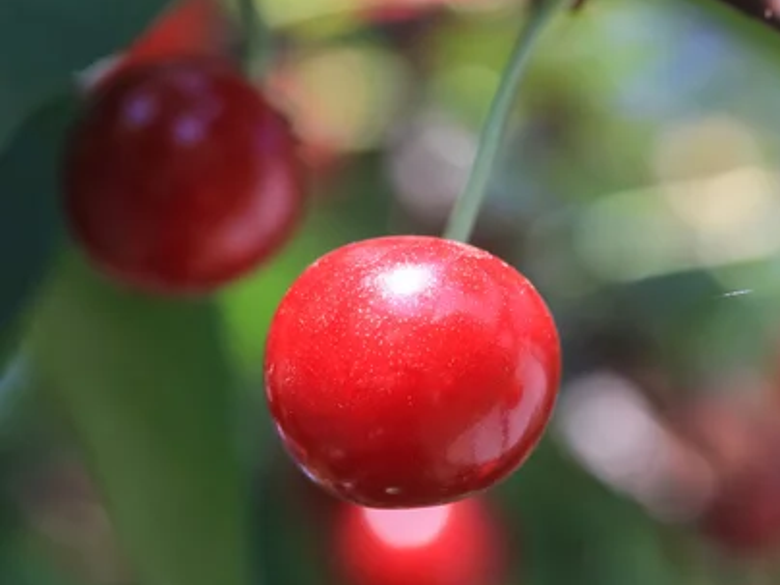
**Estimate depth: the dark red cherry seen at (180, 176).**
From the lens, the dark red cherry seen at (180, 176) is about 17.4 cm away.

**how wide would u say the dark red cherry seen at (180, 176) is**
The true width of the dark red cherry seen at (180, 176) is 2.0 cm.

